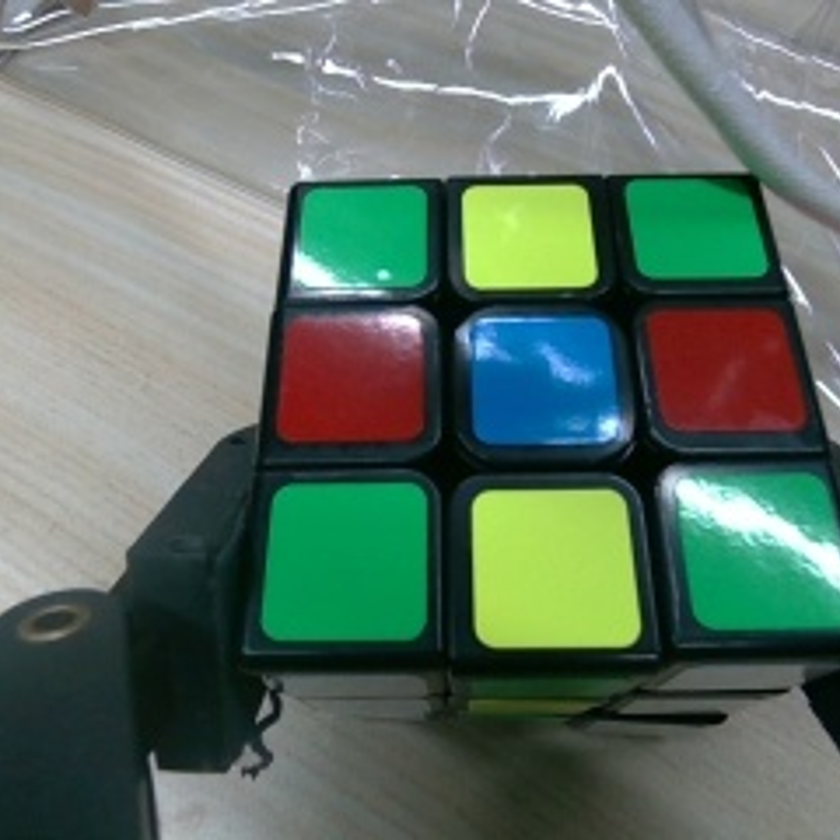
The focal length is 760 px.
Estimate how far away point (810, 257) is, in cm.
15.8
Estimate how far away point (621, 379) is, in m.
0.067
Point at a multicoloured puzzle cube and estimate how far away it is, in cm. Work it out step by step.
Position in the image: (551, 544)
Edge pixels: (260, 448), (827, 448)
Apparent span = 827 - 260 = 567 px
True span ≈ 4.8 cm
Distance = focal length * true span / apparent span = 760 * 4.8 / 567 = 6.4 cm
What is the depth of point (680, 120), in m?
0.174
